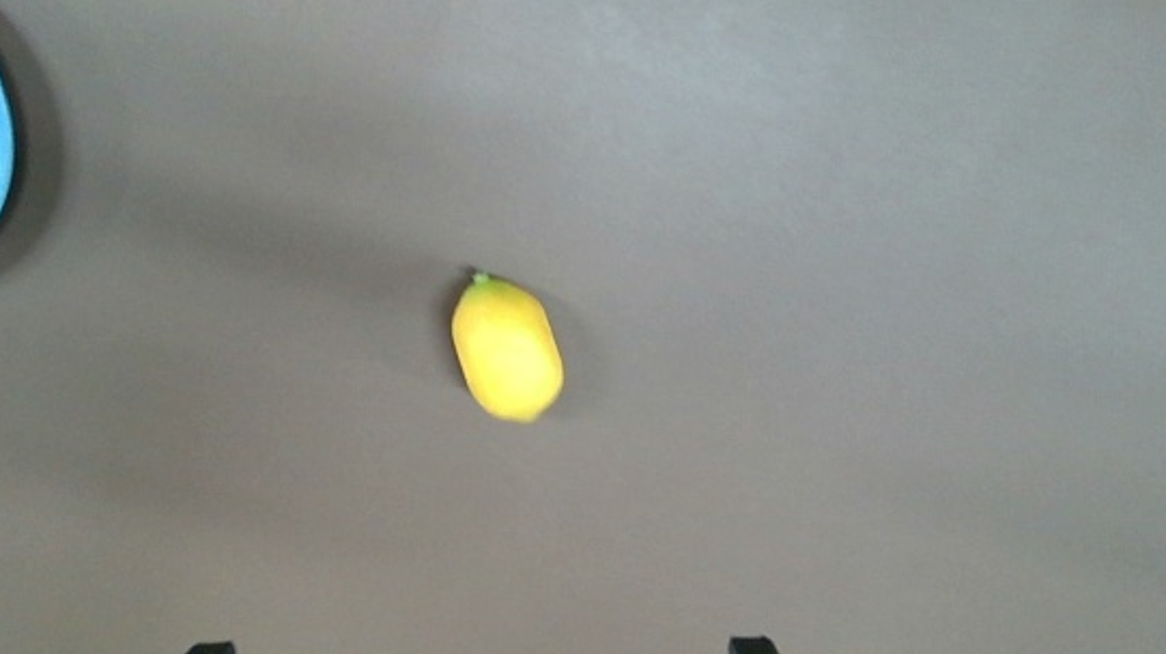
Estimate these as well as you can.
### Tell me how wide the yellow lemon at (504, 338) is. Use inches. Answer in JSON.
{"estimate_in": 2.2}

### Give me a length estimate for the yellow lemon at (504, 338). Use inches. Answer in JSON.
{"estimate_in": 3.6}

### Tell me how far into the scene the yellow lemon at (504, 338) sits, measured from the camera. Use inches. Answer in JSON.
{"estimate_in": 18.7}

